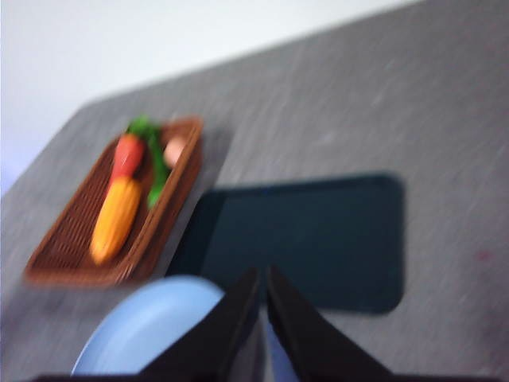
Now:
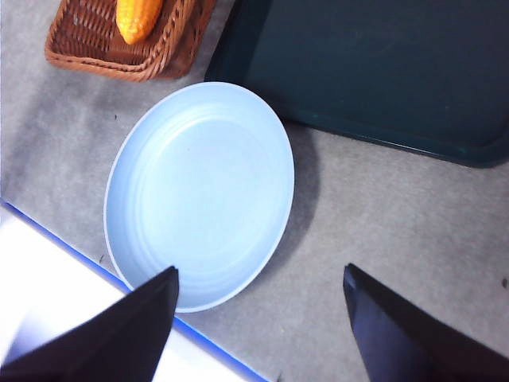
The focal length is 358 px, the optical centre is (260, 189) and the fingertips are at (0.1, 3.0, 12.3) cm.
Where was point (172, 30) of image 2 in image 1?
[140, 244]
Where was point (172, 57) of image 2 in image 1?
[137, 265]
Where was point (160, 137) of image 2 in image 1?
[121, 332]
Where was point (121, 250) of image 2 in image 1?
out of view
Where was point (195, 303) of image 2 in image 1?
out of view
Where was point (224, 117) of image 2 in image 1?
[181, 304]
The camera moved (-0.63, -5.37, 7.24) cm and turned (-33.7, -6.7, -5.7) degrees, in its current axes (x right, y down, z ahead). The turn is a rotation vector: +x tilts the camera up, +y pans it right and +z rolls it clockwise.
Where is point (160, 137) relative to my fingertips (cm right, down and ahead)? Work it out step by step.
Same point in image 1: (121, 332)
Lens distortion: small
With the camera's turn undone = (121, 332) rotated by (33.7, 6.7, 5.7) degrees = (171, 101)
Shift in y = 101 - 137 = -36 px
Pixels from centre = 101 - 189 = -88 px
Depth = (focal length * move down - pixels from centre * move ahead) / shift = (358 * (-5.37) - (-88) * 7.24) / (-36) = (-1922.46 - (-637.12)) / (-36) = -1285.34 / (-36) = 35.7 cm
Right of the camera = (x - centre x) * depth / focal length = (160 - 260) * 35.7 / 358 = -10.0 cm
Down from the camera = (y - centre y) * depth / focal length = (137 - 189) * 35.7 / 358 = -5.2 cm
Offset = (right, down, depth) - fingertips = (-10.0, -5.2, 35.7) - (0.1, 3.0, 12.3) = (-10.1, -8.2, 23.4) cm
Would closing now pinch that exact spot? no
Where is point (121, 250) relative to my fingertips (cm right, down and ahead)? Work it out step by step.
Same point in image 1: out of view, so can't triangulate
Estimated depth ≈ 32.6 cm
Right of the camera = (x - centre x) * depth / focal length = (121 - 260) * 32.6 / 358 = -12.7 cm
Down from the camera = (y - centre y) * depth / focal length = (250 - 189) * 32.6 / 358 = 5.6 cm
Offset = (right, down, depth) - fingertips = (-12.7, 5.6, 32.6) - (0.1, 3.0, 12.3) = (-12.8, 2.6, 20.3) cm
Would closing now pinch that exact spot? no
